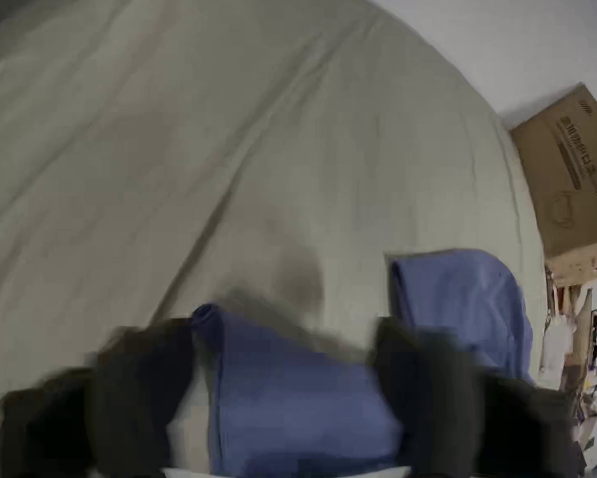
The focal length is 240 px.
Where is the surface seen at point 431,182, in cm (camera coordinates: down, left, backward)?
(-5.2, -12.8, -20.1)

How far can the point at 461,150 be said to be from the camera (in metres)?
0.262

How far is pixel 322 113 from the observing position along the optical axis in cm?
16.5

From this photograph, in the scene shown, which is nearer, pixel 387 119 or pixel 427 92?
pixel 387 119

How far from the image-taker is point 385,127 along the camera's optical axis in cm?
19.1

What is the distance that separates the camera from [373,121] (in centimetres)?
18.6

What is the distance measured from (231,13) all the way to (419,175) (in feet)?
0.805

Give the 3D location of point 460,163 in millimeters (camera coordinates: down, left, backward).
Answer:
(-91, -208, -247)

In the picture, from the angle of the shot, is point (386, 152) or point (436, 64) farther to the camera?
point (436, 64)

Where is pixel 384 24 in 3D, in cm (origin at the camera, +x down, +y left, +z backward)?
(-41.1, -17.7, -31.5)

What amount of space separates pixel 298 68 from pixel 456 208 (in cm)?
20.6

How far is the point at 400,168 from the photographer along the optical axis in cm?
18.5

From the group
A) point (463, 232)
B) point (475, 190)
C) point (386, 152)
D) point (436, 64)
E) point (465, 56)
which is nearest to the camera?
point (386, 152)

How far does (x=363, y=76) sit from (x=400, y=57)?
0.165 metres

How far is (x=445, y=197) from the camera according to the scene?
207 mm

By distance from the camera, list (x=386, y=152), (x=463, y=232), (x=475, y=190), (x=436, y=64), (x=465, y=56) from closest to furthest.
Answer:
(x=386, y=152) < (x=463, y=232) < (x=475, y=190) < (x=436, y=64) < (x=465, y=56)

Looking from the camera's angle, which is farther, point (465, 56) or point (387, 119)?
point (465, 56)

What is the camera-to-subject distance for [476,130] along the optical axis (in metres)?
0.339

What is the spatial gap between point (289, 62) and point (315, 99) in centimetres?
4.6

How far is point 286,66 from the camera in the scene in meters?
0.164

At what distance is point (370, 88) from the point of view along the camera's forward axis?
7.90 inches

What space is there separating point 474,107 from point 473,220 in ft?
1.304
